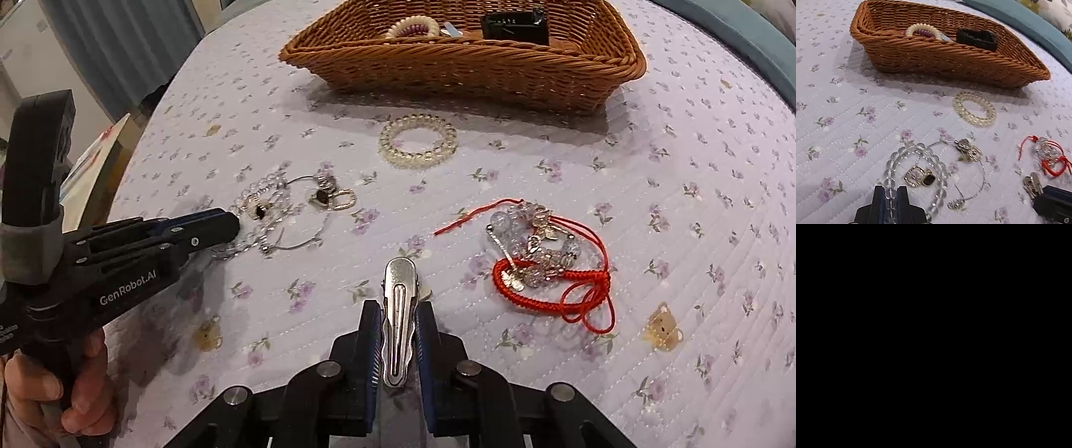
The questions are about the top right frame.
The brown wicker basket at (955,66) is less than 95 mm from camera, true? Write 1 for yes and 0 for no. 0
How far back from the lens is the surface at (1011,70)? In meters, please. 0.22 m
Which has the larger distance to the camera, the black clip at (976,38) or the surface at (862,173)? the black clip at (976,38)
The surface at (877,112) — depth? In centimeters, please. 16 cm
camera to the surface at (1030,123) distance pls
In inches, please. 9 in
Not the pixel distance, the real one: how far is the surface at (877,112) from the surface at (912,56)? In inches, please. 3 in
